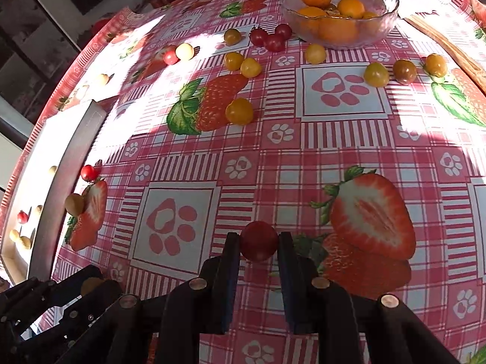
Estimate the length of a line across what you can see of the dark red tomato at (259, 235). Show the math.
Real size: about 2.1 cm
Edge pixels: (259, 221), (259, 261)
Size in pixels = 261 - 221 = 40 px
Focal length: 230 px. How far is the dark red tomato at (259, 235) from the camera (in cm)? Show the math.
Distance = focal length * real size / size in pixels = 230 * 2.1 / 40 = 12.1 cm
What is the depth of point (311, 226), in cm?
13.3
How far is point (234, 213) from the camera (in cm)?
15.2
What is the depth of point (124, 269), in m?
0.157
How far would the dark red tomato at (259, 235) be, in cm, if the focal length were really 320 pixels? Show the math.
Distance = focal length * real size / size in pixels = 320 * 2.1 / 40 = 16.8 cm
